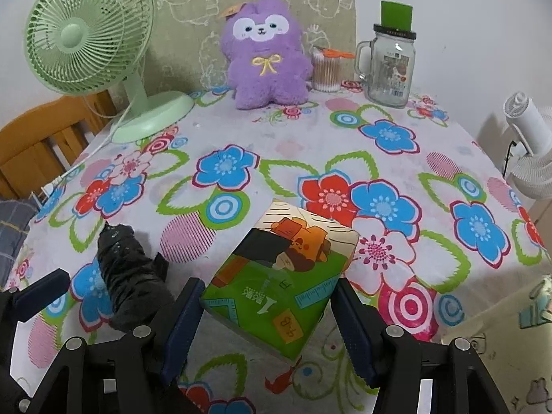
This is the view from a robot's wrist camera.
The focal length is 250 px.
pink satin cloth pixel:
not in this picture
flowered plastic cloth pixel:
(390, 138)
